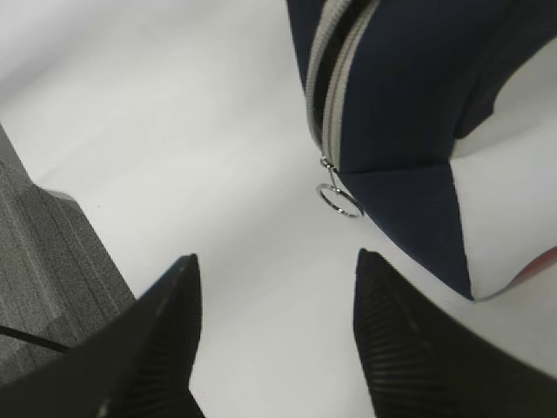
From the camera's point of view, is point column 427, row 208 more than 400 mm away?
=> No
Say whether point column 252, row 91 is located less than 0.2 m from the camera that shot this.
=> No
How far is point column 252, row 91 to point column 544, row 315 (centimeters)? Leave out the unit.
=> 27
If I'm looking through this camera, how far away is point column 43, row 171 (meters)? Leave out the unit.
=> 0.41
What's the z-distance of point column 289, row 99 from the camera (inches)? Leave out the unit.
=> 14
